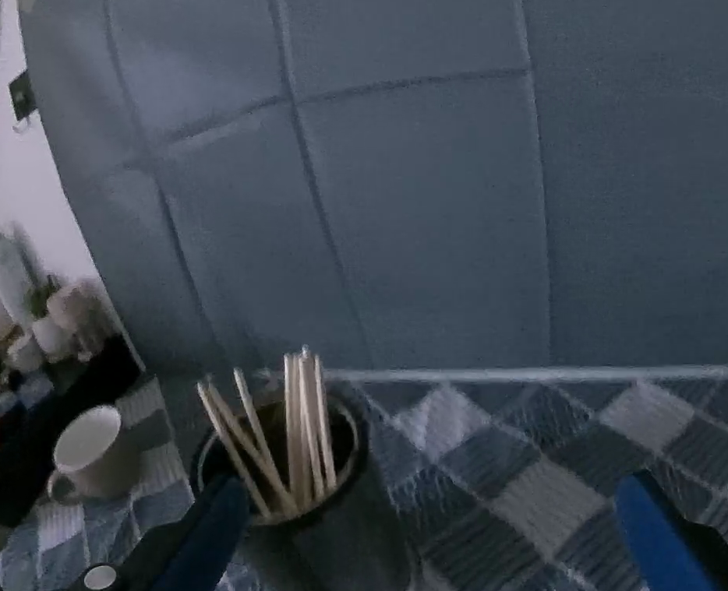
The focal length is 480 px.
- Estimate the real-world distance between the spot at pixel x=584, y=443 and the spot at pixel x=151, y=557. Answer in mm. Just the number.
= 412
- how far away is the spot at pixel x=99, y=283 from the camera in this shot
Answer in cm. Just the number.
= 63
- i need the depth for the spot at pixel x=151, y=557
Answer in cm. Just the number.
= 7
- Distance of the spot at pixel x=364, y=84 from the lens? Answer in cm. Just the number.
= 38
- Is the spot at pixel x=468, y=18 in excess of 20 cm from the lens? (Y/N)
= Y.
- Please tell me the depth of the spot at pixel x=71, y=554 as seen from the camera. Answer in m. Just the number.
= 0.40
